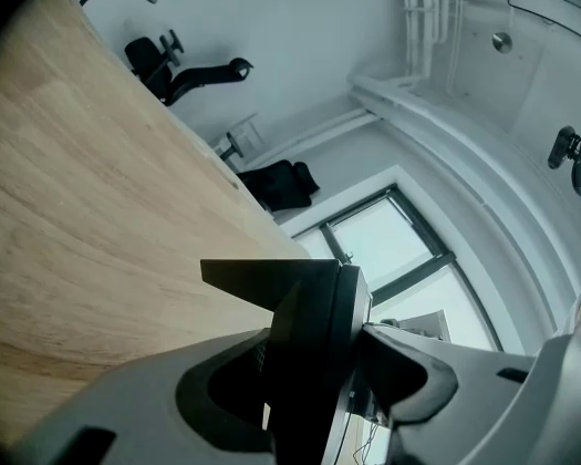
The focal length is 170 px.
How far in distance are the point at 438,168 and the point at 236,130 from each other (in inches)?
82.69

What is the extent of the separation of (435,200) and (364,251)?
2.606ft

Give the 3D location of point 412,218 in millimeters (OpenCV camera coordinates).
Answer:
(1180, -156, 1383)

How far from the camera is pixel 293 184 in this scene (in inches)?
60.39

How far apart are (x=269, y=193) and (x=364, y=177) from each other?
0.904 metres

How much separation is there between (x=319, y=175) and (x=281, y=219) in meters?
0.620

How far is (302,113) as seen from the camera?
5.990 ft

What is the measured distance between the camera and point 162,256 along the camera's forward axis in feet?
0.501

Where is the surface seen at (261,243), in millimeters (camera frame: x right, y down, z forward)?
(-70, 25, 406)

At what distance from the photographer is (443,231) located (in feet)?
3.657

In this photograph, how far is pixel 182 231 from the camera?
19.3 cm

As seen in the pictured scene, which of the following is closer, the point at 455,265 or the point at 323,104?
the point at 455,265

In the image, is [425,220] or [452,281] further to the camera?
[425,220]

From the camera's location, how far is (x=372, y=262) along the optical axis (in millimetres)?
1429

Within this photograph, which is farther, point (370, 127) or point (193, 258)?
point (370, 127)

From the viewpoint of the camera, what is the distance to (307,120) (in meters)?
1.908

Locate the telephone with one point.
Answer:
(311, 340)

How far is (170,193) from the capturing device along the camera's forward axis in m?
0.202
